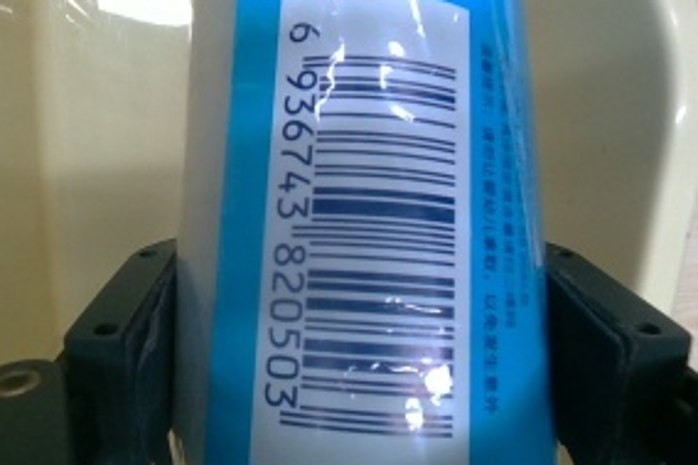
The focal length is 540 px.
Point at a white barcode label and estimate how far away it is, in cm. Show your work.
Position in the image: (362, 348)
Edge pixels: (264, 238), (468, 238)
Span in pixels = 468 - 264 = 204 px
Physical span ≈ 2.6 cm
Depth = focal length · physical span / span in pixels = 540 · 2.6 / 204 = 6.9 cm
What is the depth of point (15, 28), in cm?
18.9
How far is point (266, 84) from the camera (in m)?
0.071
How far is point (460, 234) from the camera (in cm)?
6.9
